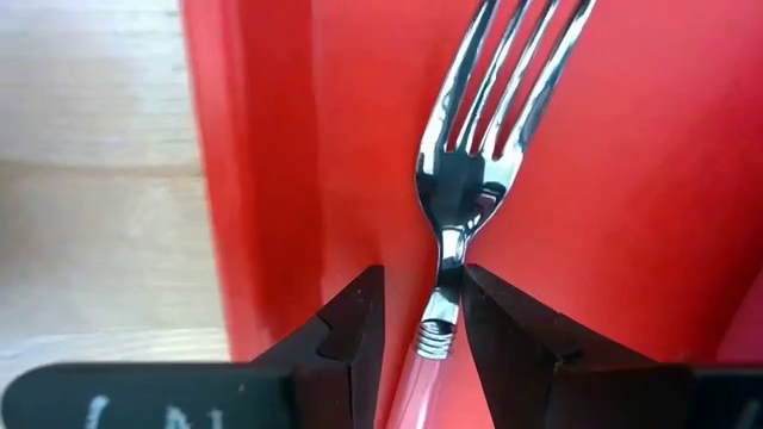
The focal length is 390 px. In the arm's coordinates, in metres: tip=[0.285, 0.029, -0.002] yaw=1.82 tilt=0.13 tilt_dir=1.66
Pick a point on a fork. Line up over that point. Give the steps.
Fork: at (459, 196)
Where the gripper would land: (417, 277)
Gap right in the image ≈ 0.010 m
Gap up in the image ≈ 0.026 m
Image right, in the arm's axes = (cos(yaw), sin(yaw)) = (cos(1.82), sin(1.82)) = (-0.247, 0.969)
Image up, in the arm's axes = (-sin(yaw), cos(yaw)) = (-0.969, -0.247)
Move = gap right × image right + gap up × image up = 0.010 × (-0.247, 0.969) + 0.026 × (-0.969, -0.247) = (-0.028, 0.003) m
Goal = tip + move = (0.285, 0.029) + (-0.028, 0.003) = (0.257, 0.032) m
Length of the move = √((-0.028)² + 0.003²) = 0.028 m
Lined up to begin with (within 0.02 m)? 0.028 ≥ 0.02, so no
